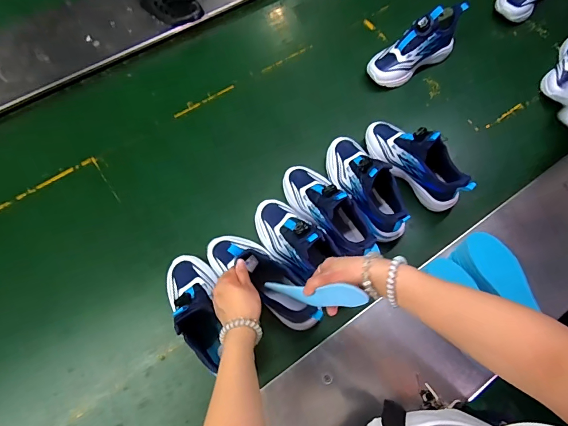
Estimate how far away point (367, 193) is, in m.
0.666
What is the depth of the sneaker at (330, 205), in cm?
71.8
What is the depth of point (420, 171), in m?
0.693
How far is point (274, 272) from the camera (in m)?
0.597
